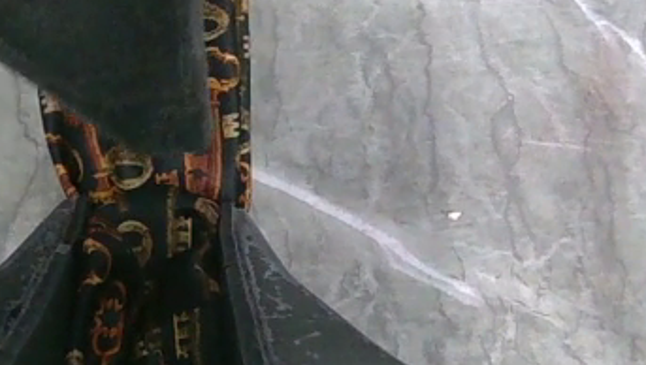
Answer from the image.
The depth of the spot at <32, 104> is 156 mm.
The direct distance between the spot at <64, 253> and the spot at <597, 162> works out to 106 mm.
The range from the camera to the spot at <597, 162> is 168 mm.
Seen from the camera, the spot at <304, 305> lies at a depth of 98 mm.
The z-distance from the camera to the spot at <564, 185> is 166 mm.
